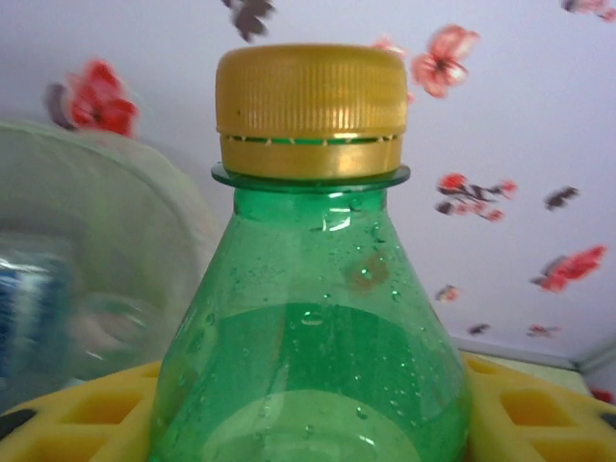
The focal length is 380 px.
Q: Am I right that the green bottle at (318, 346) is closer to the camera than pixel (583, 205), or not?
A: Yes
